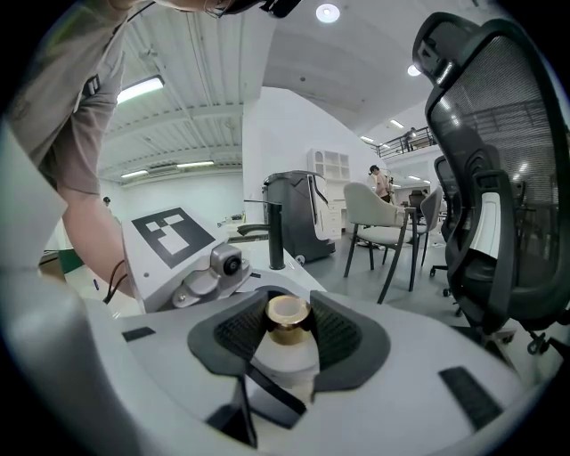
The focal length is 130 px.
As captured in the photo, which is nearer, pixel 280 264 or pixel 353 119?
pixel 280 264

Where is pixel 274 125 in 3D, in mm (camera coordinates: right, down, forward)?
(-263, -2059, 2345)

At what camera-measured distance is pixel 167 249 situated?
0.08 meters

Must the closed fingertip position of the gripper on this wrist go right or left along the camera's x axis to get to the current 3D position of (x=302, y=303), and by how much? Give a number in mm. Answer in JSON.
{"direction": "right", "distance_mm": 19}

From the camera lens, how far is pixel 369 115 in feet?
13.63

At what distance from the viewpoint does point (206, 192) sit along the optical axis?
169.79 inches

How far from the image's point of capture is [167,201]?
3902 millimetres

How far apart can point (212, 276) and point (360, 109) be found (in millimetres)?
6999

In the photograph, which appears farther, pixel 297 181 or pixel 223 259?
pixel 297 181

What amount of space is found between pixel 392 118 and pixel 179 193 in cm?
867.4

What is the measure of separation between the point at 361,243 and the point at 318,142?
2.31 m

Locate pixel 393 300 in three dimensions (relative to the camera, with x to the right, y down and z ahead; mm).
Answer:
(725, 508, 721)

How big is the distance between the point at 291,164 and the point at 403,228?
238.5 centimetres

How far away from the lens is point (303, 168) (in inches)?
105.15

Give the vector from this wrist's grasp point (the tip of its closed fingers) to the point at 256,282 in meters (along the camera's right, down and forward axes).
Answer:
(-0.025, 0.005, 0.025)

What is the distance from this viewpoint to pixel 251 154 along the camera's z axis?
1696mm

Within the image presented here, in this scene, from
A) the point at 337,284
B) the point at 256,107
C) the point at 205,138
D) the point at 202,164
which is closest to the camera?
the point at 337,284

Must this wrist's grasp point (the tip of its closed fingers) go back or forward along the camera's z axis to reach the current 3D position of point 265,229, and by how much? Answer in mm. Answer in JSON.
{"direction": "forward", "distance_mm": 249}

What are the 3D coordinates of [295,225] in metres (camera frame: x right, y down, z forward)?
(0.079, -0.012, 1.411)

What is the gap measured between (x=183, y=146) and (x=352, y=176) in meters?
4.53

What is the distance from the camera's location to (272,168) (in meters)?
2.44

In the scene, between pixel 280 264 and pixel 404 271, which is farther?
pixel 404 271

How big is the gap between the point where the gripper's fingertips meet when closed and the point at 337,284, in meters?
1.12

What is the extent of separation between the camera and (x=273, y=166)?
2.45 m

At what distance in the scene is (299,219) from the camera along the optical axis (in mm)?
1420

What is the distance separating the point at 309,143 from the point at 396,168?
4.39m

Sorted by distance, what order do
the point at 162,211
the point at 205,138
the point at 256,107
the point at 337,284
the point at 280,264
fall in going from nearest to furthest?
the point at 162,211 → the point at 280,264 → the point at 337,284 → the point at 256,107 → the point at 205,138
